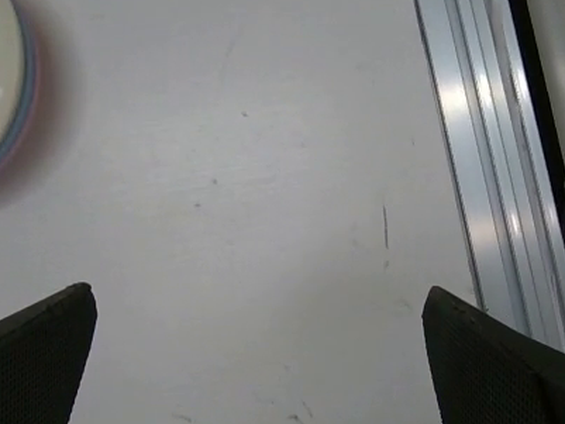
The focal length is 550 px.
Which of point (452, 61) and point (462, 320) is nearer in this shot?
point (462, 320)

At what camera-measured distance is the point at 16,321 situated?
0.363ft

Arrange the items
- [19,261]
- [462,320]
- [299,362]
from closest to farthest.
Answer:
[462,320], [299,362], [19,261]

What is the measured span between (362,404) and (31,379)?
0.329 meters

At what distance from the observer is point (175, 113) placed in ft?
1.423

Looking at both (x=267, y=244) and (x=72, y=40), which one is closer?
(x=267, y=244)

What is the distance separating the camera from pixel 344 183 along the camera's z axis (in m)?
0.417

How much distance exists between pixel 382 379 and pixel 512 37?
27.5 cm

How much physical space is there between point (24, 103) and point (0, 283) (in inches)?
5.69

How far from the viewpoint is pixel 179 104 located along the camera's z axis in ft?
1.424

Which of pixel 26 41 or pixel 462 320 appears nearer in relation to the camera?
pixel 462 320

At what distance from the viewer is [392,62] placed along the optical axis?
16.61 inches

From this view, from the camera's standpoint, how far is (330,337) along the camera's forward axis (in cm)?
40.8

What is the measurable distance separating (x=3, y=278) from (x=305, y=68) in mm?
290

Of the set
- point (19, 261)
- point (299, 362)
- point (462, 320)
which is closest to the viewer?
point (462, 320)

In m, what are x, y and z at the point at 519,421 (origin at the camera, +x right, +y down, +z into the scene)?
(0.039, 0.034, 0.088)

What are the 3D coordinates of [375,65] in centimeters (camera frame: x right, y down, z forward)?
(7.0, -11.1, 42.3)

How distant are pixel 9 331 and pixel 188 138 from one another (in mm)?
337

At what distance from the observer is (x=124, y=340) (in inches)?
16.59

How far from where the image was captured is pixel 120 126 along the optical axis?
437 millimetres

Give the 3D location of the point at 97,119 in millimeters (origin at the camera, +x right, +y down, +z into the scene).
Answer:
(-146, -73, 439)

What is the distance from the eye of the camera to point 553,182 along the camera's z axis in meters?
0.414

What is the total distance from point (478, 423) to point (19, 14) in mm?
432
